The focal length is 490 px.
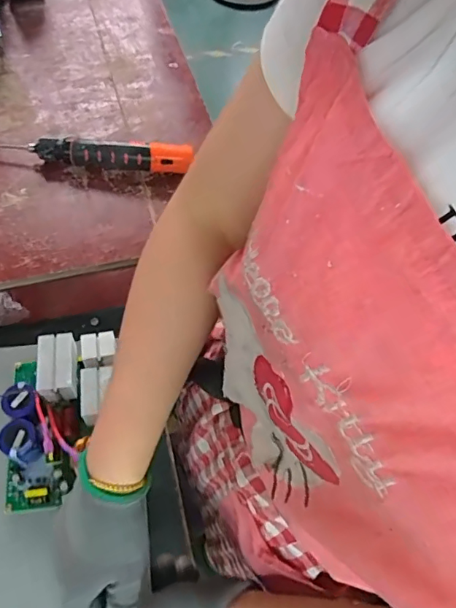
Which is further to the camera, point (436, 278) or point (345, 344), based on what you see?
point (345, 344)

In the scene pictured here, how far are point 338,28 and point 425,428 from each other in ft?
0.54

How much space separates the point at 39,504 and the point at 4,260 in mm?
309

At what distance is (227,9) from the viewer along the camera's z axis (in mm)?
2535

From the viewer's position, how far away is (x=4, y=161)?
0.69 meters

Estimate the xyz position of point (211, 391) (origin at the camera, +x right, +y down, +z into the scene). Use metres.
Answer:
(-0.015, 0.070, 0.403)

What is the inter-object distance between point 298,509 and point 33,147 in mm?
621

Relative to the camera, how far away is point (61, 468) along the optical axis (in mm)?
467

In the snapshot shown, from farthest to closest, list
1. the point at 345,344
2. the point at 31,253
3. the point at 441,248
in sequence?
the point at 31,253 > the point at 345,344 > the point at 441,248

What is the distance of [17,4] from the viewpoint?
0.90 m

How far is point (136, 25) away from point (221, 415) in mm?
812

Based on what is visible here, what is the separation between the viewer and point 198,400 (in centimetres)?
45.3

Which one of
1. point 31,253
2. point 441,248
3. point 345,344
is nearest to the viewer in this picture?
point 441,248

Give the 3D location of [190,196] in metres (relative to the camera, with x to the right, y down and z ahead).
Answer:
(-0.030, -0.082, 0.364)

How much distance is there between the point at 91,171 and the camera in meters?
0.71

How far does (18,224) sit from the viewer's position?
0.65 metres

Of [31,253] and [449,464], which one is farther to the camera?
[31,253]

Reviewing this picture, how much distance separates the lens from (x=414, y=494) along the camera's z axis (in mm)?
206

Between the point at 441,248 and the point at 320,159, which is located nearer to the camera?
the point at 441,248

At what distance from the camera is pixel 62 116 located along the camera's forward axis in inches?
29.83

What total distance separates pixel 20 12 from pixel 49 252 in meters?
0.59

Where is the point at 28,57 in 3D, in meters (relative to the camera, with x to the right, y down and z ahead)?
(-0.358, -0.441, 0.832)

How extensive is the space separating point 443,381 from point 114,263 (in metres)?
0.51
